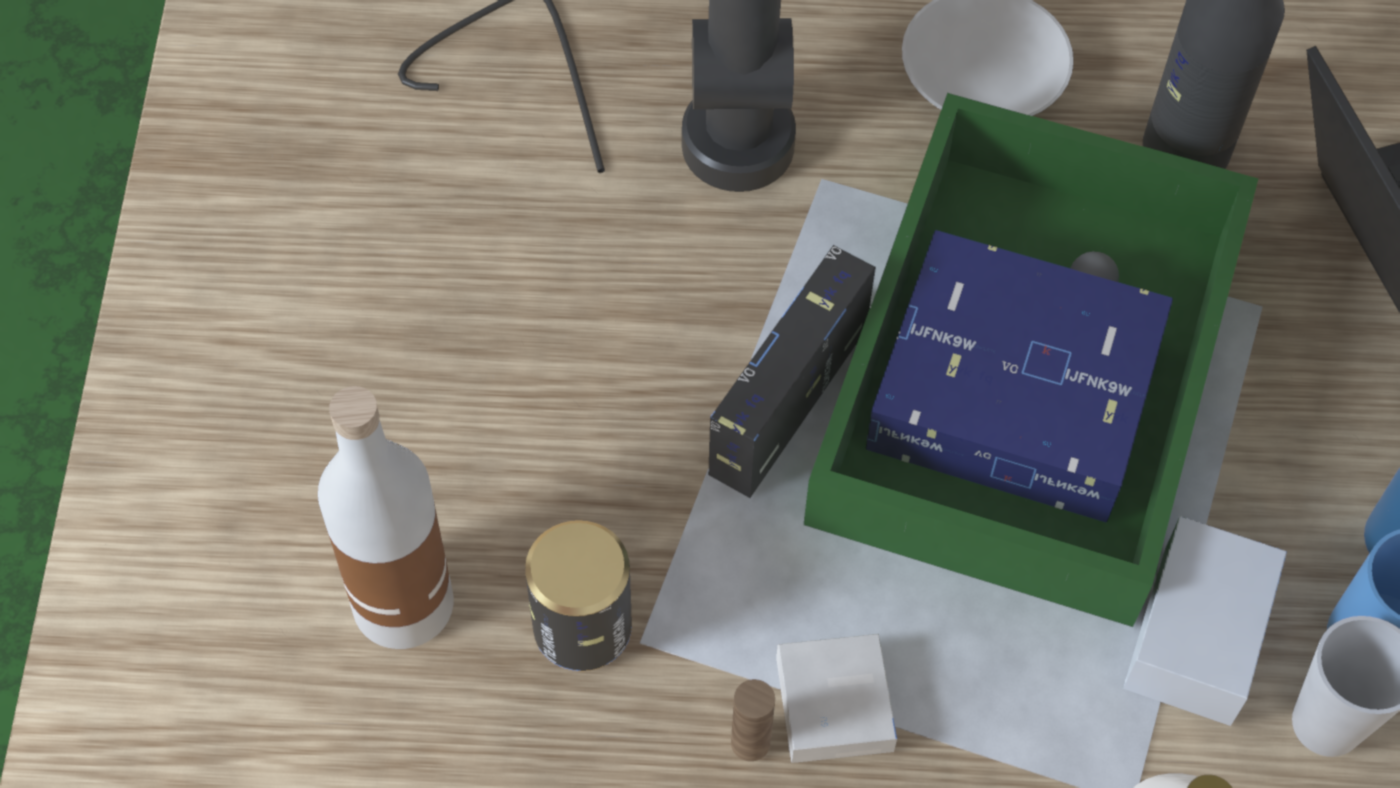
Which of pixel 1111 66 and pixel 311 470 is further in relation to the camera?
pixel 1111 66

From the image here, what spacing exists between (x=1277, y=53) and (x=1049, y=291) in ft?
1.239

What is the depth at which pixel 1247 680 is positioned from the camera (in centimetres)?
156.3

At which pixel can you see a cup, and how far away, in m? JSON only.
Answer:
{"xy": [1357, 677], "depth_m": 1.585}

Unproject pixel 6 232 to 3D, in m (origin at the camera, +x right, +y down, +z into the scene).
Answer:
(-0.861, -0.200, 2.710)

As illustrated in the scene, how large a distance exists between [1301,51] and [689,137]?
553 mm

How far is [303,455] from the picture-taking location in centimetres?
170.7

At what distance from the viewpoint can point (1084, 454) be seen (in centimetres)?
164.1

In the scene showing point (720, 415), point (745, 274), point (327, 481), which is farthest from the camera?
point (745, 274)

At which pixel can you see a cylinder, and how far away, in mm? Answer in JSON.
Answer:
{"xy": [752, 719], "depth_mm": 1515}

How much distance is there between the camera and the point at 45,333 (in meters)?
2.639

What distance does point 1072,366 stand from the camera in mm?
1680

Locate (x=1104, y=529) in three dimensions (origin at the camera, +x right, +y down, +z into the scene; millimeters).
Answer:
(311, 104, 1679)

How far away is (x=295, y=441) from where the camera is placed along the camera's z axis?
1713mm

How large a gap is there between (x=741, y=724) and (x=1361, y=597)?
45.3 centimetres

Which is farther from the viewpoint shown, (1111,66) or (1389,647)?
(1111,66)

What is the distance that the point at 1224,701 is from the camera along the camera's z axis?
1.573 metres

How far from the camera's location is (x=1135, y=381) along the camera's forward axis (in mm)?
1674

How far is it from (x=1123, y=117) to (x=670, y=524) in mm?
551
